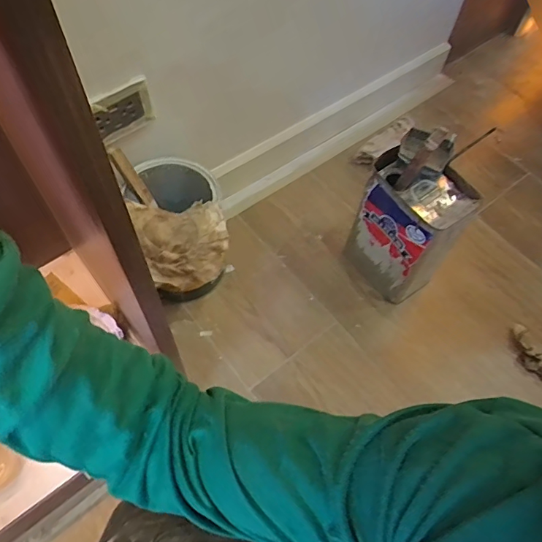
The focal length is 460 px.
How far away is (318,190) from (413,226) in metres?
0.348

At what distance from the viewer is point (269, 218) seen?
0.981 meters

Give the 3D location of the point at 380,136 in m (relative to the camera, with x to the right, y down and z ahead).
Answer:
(0.264, -0.323, 1.111)

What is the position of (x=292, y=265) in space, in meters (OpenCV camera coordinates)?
(0.043, -0.011, 0.930)

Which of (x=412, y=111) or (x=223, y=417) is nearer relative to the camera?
(x=223, y=417)

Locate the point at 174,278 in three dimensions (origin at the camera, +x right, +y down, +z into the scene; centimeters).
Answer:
(-14.7, 1.2, 70.5)

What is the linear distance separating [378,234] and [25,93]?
666 mm

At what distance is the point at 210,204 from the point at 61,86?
19.28 inches

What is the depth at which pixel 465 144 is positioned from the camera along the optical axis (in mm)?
1155

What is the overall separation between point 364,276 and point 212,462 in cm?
66.5

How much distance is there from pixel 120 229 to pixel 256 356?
20.65 inches

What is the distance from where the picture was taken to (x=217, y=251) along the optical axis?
0.704 metres

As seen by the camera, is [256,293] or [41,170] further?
[256,293]

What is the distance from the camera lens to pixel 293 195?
102.3 centimetres

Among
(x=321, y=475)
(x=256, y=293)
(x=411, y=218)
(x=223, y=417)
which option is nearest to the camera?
(x=321, y=475)

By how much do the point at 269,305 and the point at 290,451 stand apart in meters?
0.605

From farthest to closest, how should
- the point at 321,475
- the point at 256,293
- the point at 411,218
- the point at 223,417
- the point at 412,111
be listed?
the point at 412,111 > the point at 256,293 > the point at 411,218 > the point at 223,417 > the point at 321,475

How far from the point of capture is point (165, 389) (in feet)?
0.988

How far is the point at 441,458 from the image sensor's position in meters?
0.224

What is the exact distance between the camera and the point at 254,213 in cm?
97.5

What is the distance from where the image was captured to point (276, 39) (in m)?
0.977

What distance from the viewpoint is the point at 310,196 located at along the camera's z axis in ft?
3.326
